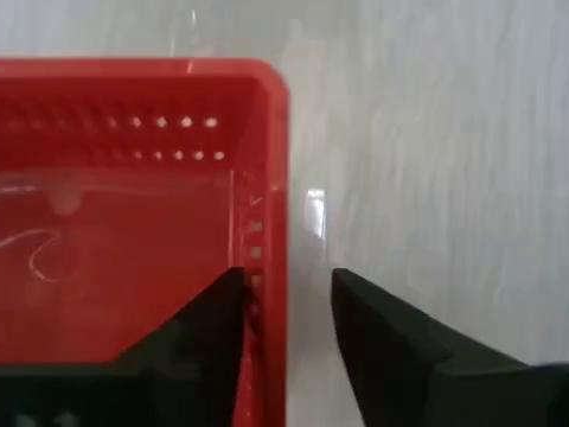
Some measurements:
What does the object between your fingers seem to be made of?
It seems to be made of plastic.
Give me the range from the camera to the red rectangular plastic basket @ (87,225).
Maybe 13.7 cm.
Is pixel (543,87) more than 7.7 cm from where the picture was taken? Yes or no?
yes
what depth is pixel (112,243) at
It's about 13.8 cm away.
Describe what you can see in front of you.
A red basket with small holes in its side sits on a pale, shiny surface. Two dark gripper fingers reach in from the bottom of the view, one on each side of the basket's right edge. The basket looks empty in the part that is visible.
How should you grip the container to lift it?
Pinch its rim firmly and keep it level.
